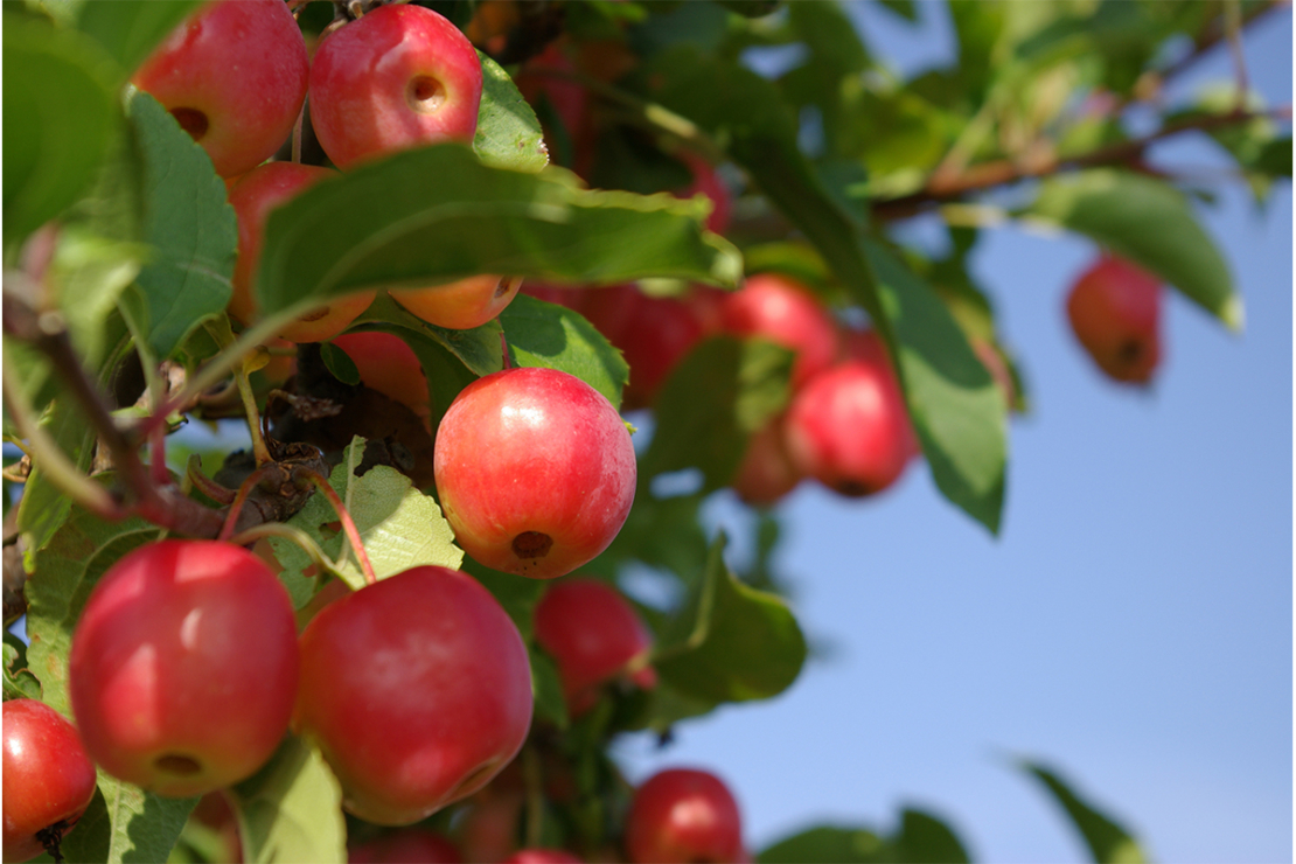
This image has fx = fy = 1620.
**Question:** Give your best guess for how wide the pink apple seen at column 412, row 694 is. (Unit: meters)
**Answer:** 0.033 m

**Question:** how long the shaded leaf seen at column 474, row 229 in real life
(Unit: meters)
**Answer:** 0.061 m

**Question:** Give your best guess for how wide the small crab apple seen at column 185, row 667 is. (Unit: meters)
**Answer:** 0.034 m

**Question:** Grasp planning: width of the apple stem seen at column 345, row 523? (Unit: meters)
**Answer:** 0.002 m

**Question:** Length of the straight line joining the pink apple seen at column 412, row 694 and the apple stem seen at column 345, row 523? (Unit: meters)
**Answer:** 0.031 m

**Question:** Which object lies further away from the lens, the shaded leaf seen at column 474, row 229 or the apple stem seen at column 345, row 523?
**Answer:** the apple stem

